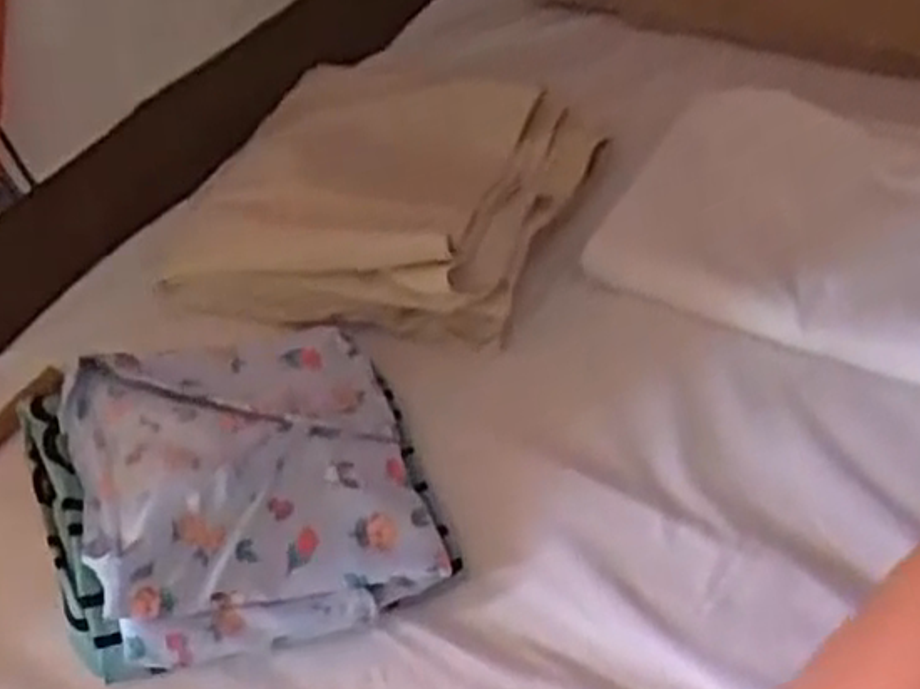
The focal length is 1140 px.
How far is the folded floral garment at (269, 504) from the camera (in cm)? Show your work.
Opposite edges: (53, 560), (427, 479)
Actual span ≈ 22.7 cm
Span in pixels = √((427 - 53)² + (560 - 479)²) = 383 px
Depth = focal length × actual span / span in pixels = 1140 × 22.7 / 383 = 67.6 cm
